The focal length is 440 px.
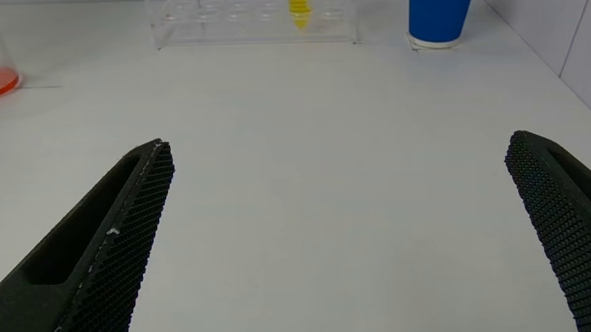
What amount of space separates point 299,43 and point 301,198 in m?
0.266

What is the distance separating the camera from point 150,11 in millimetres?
505

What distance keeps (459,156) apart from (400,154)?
0.150ft

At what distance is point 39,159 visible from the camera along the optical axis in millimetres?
362

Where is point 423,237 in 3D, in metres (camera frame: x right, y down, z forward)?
(0.082, 0.046, 0.280)

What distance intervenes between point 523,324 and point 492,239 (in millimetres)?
60

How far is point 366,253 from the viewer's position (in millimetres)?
272

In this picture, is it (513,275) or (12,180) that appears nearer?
(513,275)

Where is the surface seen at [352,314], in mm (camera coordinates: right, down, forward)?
(31, 81, 239)

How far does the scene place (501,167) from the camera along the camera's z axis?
13.08 inches

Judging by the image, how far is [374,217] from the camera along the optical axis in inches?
11.66

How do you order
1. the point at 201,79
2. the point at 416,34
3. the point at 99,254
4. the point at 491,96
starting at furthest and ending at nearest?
the point at 416,34 > the point at 201,79 > the point at 491,96 > the point at 99,254

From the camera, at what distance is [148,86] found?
1.479 ft

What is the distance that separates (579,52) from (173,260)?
399mm

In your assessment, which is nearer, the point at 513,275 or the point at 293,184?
the point at 513,275

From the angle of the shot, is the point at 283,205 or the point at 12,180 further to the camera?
the point at 12,180

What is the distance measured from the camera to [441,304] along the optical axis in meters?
0.241

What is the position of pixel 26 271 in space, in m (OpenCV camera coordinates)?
(-0.047, 0.019, 0.079)

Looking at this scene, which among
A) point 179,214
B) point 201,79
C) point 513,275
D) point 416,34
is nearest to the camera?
point 513,275

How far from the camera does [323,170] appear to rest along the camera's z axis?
33.7cm

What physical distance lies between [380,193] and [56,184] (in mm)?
241

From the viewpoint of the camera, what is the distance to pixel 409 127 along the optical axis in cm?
37.8

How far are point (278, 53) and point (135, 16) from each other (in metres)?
0.242
